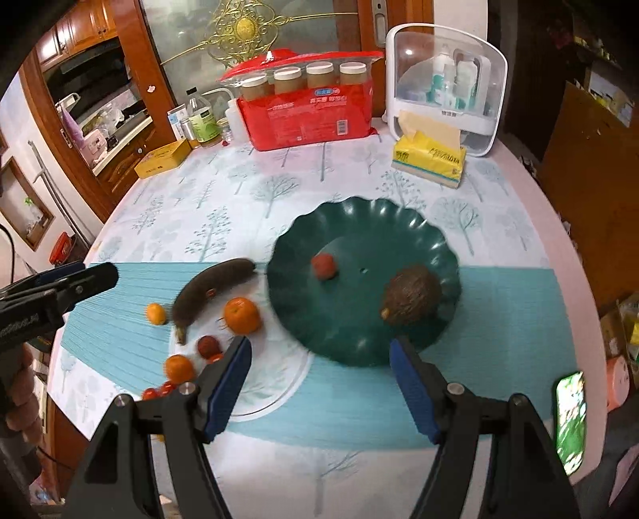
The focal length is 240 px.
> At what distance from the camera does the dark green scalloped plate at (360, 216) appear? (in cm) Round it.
35 cm, roughly.
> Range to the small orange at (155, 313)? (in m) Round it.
Looks like 0.29 m.
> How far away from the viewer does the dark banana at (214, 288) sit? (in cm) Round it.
It's roughly 31 cm from the lens.
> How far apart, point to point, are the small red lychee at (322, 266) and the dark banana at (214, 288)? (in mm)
I'd say 149 mm.
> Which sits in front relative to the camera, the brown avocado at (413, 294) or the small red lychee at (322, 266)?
The brown avocado is the nearer one.
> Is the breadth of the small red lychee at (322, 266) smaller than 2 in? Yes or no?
Yes
